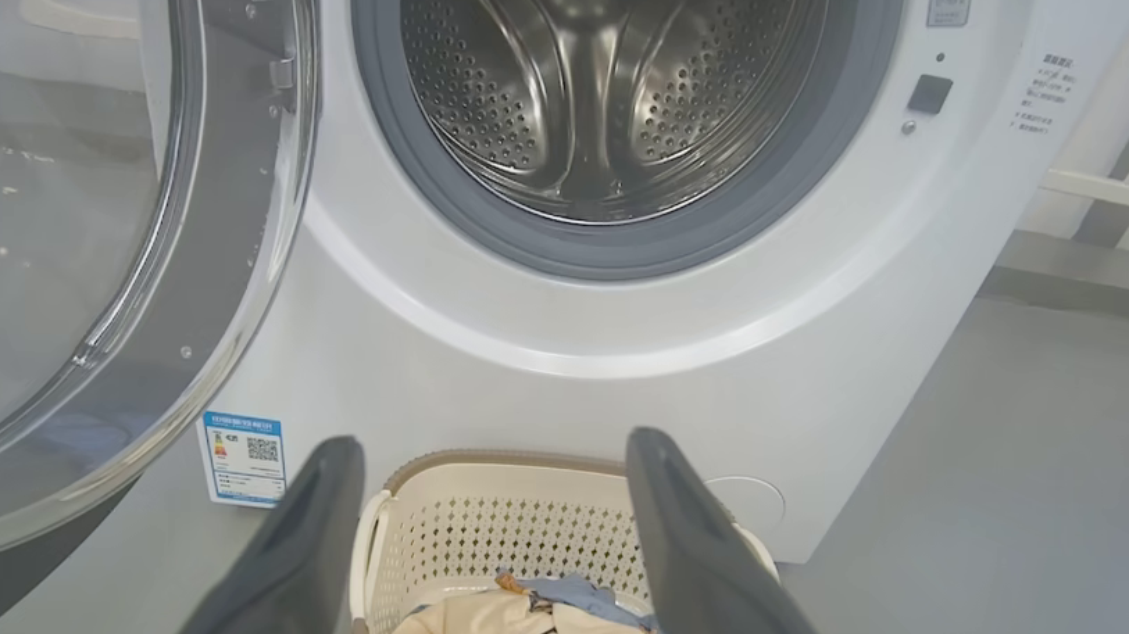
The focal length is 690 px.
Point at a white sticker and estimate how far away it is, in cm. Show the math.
Location: (245, 444)
Edge pixels: (206, 458), (282, 458)
Size in the image = 282 - 206 = 76 px
Real size ≈ 6.4 cm
Distance = focal length × real size / size in the image = 690 × 6.4 / 76 = 58.1 cm
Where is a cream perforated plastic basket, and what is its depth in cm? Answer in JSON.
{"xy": [474, 516], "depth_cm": 58.1}
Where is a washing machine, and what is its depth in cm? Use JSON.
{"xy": [424, 149], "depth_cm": 46.1}
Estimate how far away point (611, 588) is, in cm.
60.2
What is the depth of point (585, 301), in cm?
51.4
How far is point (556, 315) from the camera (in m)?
0.519
